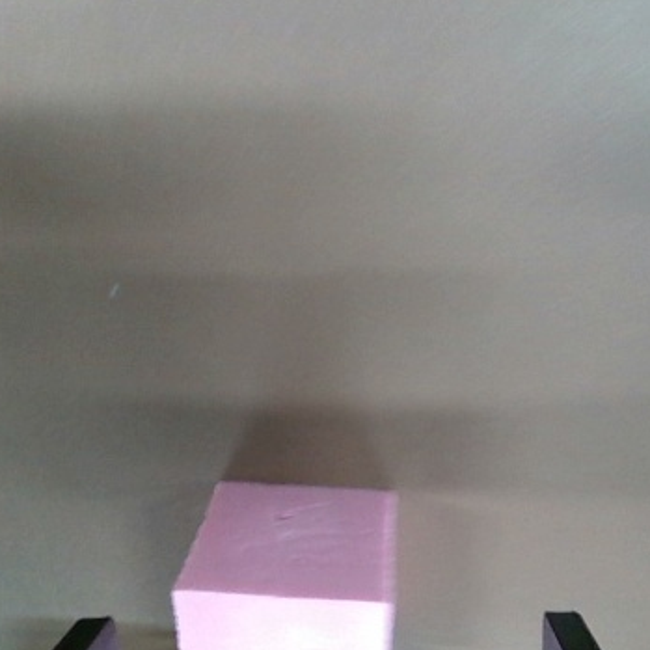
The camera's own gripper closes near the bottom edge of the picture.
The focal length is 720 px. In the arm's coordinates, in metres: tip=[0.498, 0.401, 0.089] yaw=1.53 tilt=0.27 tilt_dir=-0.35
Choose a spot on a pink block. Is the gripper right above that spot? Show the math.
Pink block: at (285, 585)
Where the gripper would land: (364, 447)
Offset right in the picture ≈ -0.017 m
Offset up in the picture ≈ -0.016 m
Picture right, in the arm's axes = (cos(yaw), sin(yaw)) = (cos(1.53), sin(1.53)) = (0.041, 0.999)
Picture up, in the arm's axes = (-sin(yaw), cos(yaw)) = (-0.999, 0.041)
Move = offset right · picture right + offset up · picture up = -0.017 · (0.041, 0.999) + (-0.016) · (-0.999, 0.041) = (0.015, -0.018) m
Goal = tip + move = (0.498, 0.401) + (0.015, -0.018) = (0.513, 0.383) m
Length of the move = √(0.015² + (-0.018)²) = 0.023 m
Lined up (within 0.02 m)? 0.023 ≥ 0.02, so no
